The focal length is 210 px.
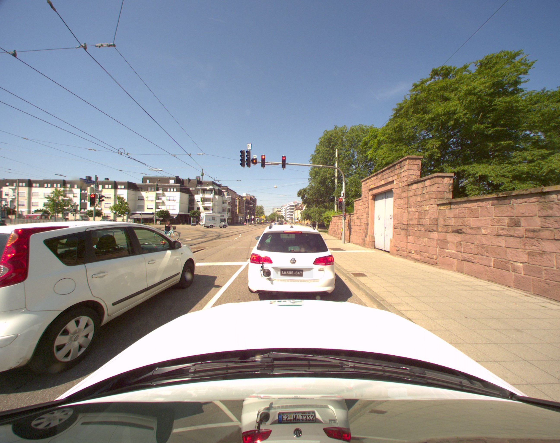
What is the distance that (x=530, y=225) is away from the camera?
3977 mm

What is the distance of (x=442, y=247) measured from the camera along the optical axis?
624 centimetres

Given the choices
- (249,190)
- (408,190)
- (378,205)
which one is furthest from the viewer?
(249,190)

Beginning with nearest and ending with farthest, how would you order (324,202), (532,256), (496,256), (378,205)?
(532,256)
(496,256)
(378,205)
(324,202)

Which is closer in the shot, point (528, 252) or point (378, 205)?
point (528, 252)

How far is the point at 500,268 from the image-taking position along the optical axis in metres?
4.53

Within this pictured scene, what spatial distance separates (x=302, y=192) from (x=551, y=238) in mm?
24797

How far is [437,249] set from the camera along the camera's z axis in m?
6.40

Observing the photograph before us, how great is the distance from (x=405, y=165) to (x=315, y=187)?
54.8 feet

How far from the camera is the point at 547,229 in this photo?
372cm

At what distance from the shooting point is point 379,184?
1035 cm

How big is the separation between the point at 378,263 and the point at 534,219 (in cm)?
381

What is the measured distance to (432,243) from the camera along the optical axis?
21.5 feet

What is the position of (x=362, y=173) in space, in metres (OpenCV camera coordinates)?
(8.61, -5.01, 22.88)

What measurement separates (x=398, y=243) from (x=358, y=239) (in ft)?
15.9

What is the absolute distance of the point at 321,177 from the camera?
23.4m

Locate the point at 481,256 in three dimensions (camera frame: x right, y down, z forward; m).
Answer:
(4.69, 0.84, 4.97)

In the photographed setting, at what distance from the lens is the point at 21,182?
61.3 meters

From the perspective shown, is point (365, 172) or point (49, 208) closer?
point (365, 172)

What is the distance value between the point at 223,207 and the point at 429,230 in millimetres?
74533

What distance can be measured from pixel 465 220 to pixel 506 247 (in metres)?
1.14

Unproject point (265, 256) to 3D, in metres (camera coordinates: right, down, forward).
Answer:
(-0.33, 0.64, 3.82)

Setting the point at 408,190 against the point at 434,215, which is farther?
the point at 408,190
